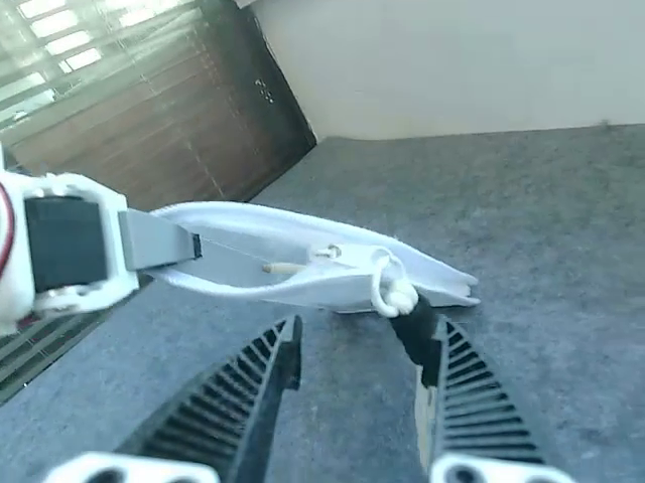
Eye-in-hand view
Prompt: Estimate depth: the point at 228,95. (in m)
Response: about 0.726 m

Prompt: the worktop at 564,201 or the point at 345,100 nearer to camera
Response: the worktop at 564,201

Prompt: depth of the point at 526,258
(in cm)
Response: about 34.7 cm

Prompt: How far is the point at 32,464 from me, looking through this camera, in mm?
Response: about 423 mm

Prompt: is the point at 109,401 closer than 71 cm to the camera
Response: yes

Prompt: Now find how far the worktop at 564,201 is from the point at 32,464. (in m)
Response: about 0.534 m

